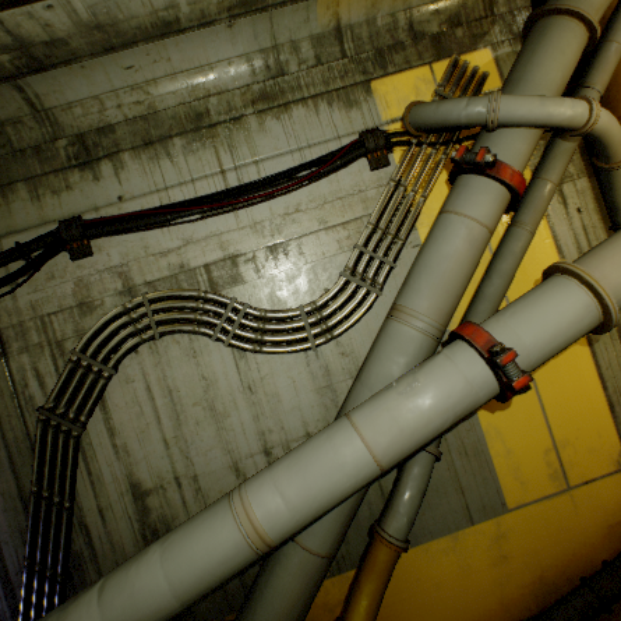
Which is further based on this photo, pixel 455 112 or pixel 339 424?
pixel 455 112

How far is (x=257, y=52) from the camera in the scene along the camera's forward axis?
4.20 metres

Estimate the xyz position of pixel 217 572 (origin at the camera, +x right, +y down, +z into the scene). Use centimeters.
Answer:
(-64, 178, 314)

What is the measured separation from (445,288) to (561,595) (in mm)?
3400

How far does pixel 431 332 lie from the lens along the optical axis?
12.2ft

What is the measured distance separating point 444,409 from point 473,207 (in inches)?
67.0

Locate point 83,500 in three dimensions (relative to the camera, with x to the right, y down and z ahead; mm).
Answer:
(-2130, 1762, 4228)

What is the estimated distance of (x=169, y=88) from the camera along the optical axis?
419 cm

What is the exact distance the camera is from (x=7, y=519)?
418 centimetres

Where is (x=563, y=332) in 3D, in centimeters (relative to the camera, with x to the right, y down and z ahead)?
(184, 15, 331)

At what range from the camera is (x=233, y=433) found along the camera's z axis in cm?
433

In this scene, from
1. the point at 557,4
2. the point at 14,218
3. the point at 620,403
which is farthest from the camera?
the point at 620,403

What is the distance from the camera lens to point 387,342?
12.4ft

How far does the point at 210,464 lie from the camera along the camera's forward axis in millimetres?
4319

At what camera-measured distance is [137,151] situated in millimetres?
4216

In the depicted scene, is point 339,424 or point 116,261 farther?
point 116,261

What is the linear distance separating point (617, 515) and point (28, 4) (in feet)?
22.2

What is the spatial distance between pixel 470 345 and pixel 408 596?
2772 millimetres

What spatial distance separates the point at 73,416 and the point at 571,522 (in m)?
4.93

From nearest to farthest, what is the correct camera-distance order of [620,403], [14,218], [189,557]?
[189,557], [14,218], [620,403]

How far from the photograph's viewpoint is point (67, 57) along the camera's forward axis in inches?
144

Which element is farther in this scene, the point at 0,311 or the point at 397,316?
the point at 0,311

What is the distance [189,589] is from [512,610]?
3.32m
